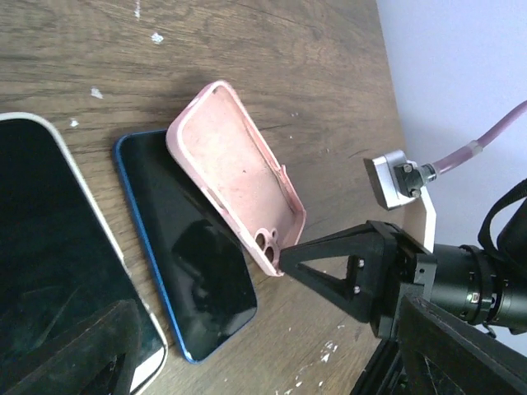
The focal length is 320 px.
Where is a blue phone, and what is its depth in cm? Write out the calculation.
Location: (194, 254)
Opposite edges: (152, 131), (224, 341)
Size in the image = sqrt((224 - 152)^2 + (341 - 131)^2) = 222 px
Physical size ≈ 14.6 cm
Depth = focal length * physical size / size in the image = 320 * 14.6 / 222 = 21.0 cm
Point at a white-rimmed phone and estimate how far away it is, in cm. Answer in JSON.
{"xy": [62, 271], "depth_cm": 15.0}
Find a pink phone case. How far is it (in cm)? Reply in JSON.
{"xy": [215, 140], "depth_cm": 22.8}
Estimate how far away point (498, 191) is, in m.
0.566
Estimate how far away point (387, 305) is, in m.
0.223
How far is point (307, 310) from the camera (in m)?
0.313
